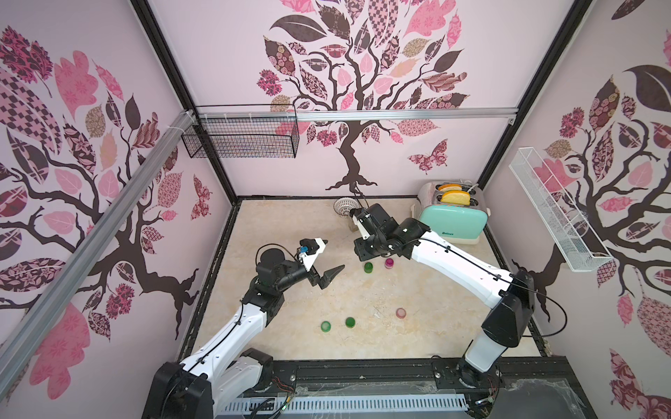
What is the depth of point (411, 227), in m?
0.561
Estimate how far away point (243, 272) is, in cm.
98.7
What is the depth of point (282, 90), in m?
0.890
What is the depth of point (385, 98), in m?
0.917
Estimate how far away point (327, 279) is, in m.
0.666
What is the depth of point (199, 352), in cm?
45.4
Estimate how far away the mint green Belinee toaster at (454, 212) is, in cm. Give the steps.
Edge pixels: (419, 212), (488, 212)
Physical size ≈ 24.7 cm
Size in the image = 488 - 419 = 69 px
Focal length ≈ 250 px
Distance = focal length × physical size / size in the image = 250 × 24.7 / 69 = 89.5 cm
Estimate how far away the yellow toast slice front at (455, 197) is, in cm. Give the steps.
Edge pixels: (440, 197), (470, 197)
Physical size ≈ 10.8 cm
Size in the image = 470 - 440 = 30 px
Distance = focal length × physical size / size in the image = 250 × 10.8 / 30 = 90.0 cm
